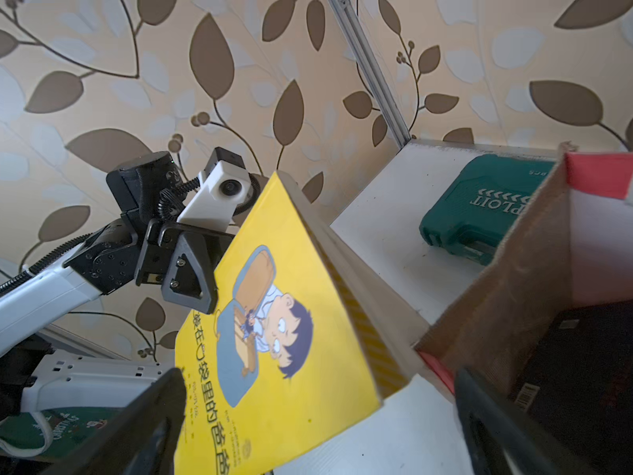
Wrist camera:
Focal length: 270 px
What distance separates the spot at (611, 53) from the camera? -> Roughly 36.1 cm
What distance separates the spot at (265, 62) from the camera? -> Roughly 63.3 cm
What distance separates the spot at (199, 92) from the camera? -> Roughly 60.0 cm
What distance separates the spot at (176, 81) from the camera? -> Roughly 57.6 cm
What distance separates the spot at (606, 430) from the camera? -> Roughly 20.8 cm
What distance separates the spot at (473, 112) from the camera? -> Roughly 59.9 cm
